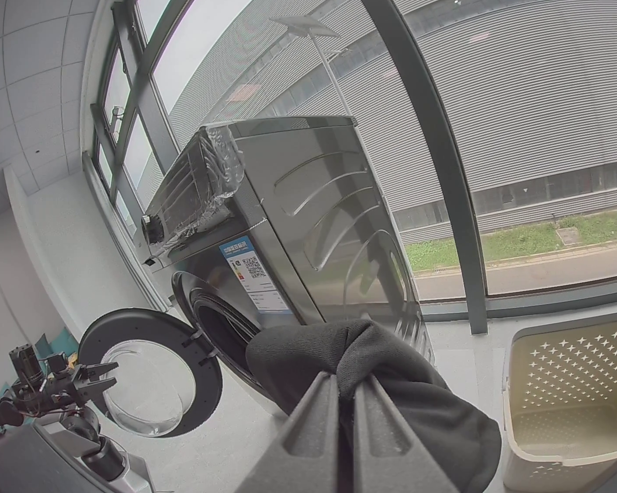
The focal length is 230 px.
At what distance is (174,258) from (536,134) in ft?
3.077

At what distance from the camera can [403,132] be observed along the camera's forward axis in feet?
1.996

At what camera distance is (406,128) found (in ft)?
1.965

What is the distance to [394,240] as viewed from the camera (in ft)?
1.739

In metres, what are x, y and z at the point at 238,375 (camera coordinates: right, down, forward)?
(-0.232, 0.407, 0.654)

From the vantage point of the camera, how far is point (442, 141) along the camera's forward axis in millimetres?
487

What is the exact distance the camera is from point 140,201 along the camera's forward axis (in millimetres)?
2226

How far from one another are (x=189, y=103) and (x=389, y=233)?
1.361 meters

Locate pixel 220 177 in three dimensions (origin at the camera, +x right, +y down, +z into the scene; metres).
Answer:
(-0.092, -0.071, 0.225)

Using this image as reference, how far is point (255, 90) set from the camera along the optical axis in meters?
0.846

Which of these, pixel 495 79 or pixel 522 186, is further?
pixel 522 186

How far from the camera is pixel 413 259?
800 millimetres

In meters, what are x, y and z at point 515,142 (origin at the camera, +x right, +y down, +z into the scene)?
(0.572, -0.302, 0.442)

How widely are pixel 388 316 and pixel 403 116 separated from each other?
1.885ft

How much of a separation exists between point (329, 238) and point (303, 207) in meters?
0.064

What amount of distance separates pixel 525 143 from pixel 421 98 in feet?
1.100

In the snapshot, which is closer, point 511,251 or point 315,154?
point 315,154

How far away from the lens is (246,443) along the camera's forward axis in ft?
2.343

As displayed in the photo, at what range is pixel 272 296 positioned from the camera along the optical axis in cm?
27.4

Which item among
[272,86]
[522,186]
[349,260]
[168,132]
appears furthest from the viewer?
[168,132]

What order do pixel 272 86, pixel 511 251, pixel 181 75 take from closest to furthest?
pixel 511 251 → pixel 272 86 → pixel 181 75

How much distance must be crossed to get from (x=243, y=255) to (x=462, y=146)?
2.190 feet
